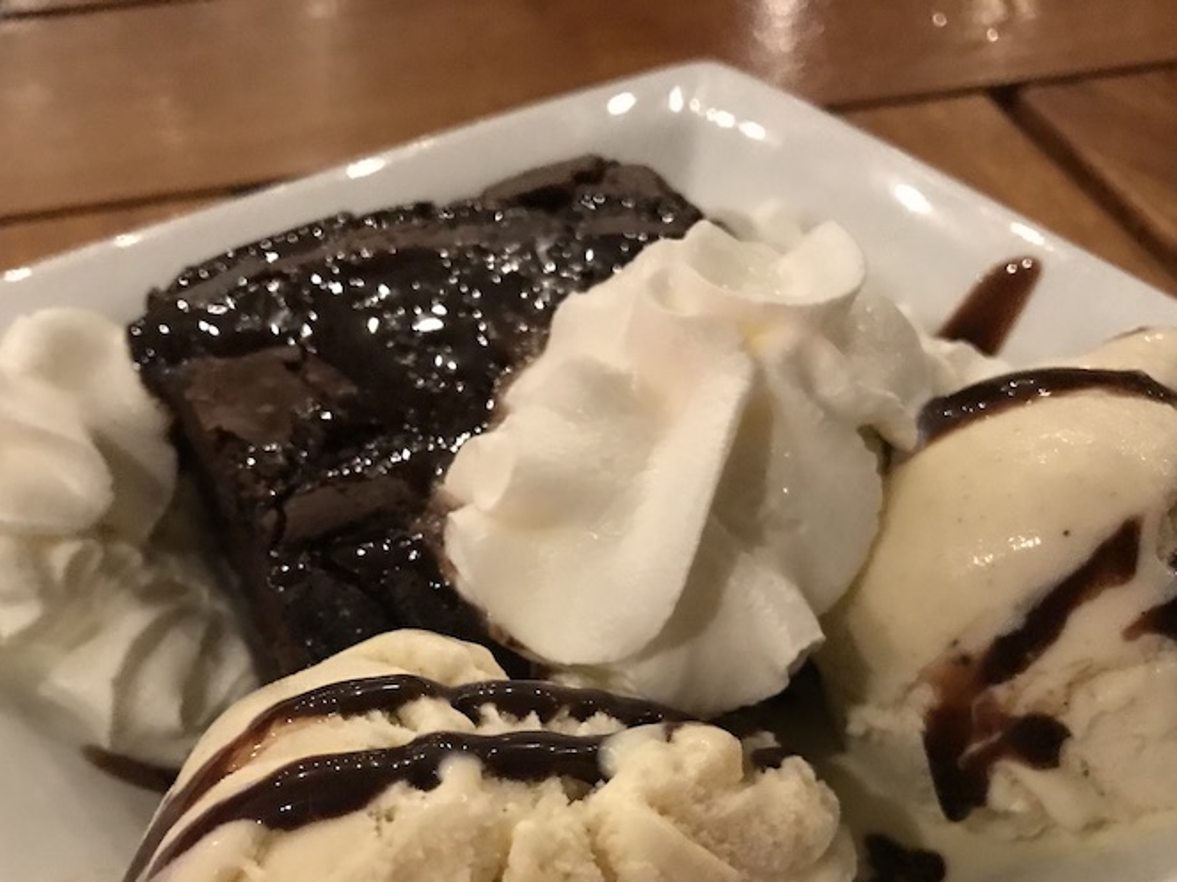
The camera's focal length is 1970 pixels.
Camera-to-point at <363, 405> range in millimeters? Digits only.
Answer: 241
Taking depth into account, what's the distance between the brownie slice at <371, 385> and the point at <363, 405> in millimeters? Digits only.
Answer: 3
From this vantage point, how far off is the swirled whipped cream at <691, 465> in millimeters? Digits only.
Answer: 219
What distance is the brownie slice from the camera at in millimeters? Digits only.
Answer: 242
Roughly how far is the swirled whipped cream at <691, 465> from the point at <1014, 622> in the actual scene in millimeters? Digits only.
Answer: 40
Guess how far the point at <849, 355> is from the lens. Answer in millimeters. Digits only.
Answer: 231
